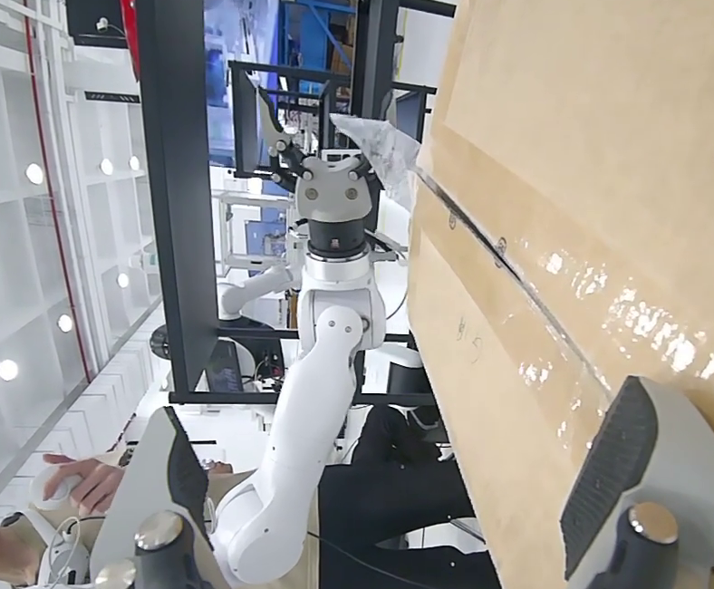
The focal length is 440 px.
Depth comparison between point [477, 452] and point [166, 21]: which is farther? Tell me briefly. Answer: It's point [166, 21].
Is the camera closer to point [704, 294] than to point [550, 505]? Answer: Yes.
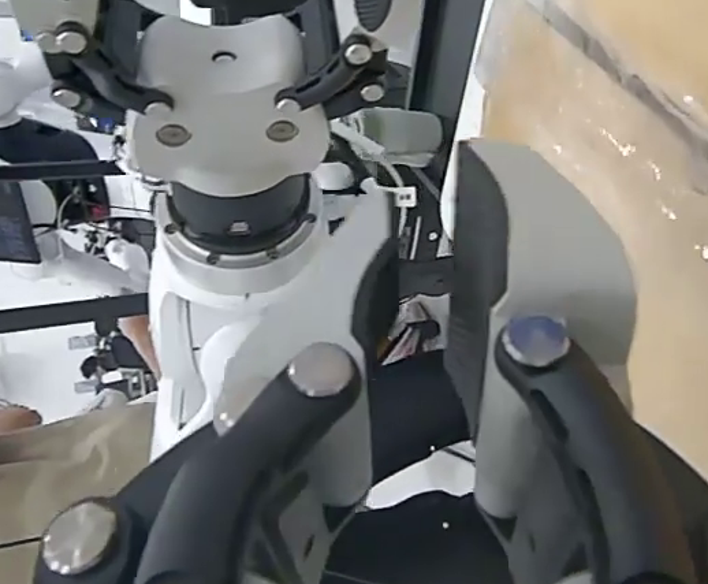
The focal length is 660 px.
Depth comparison between point [421, 450] and point [237, 194]: which is farther? Tell me briefly. Answer: It's point [421, 450].
Is the camera closer to point [349, 580] than to point [317, 498]? Answer: No.
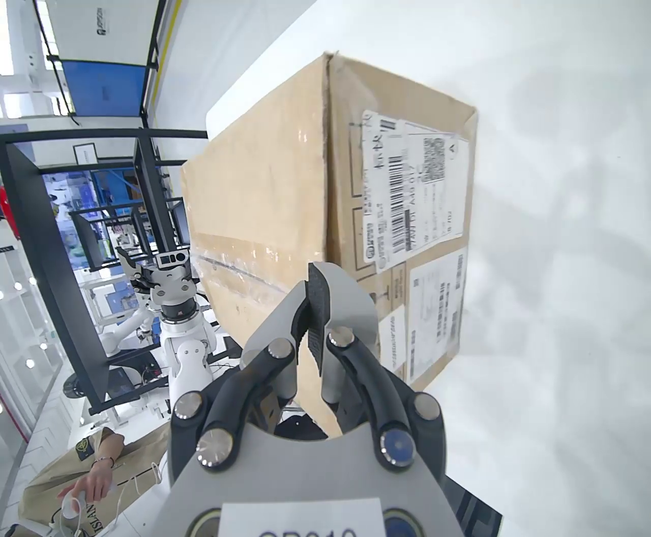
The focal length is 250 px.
Depth comparison between point [494, 69] and point [296, 63]: which is farther? Tell me briefly. Answer: It's point [296, 63].
Is the camera closer to point [522, 429] than to point [466, 47]? Answer: No.
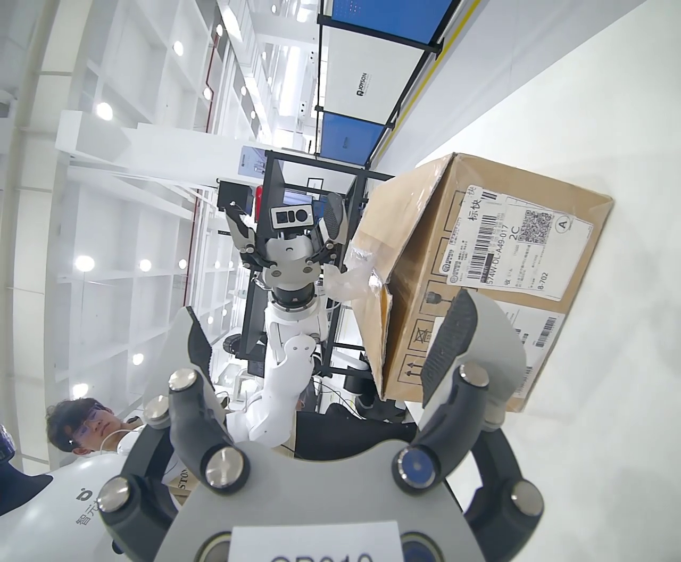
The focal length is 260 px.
Depth comparison between point [503, 172] and point [164, 151]: which is farther? Tell me briefly. Answer: It's point [164, 151].
Is the camera closer to point [467, 68] than to point [258, 309]? Answer: No.
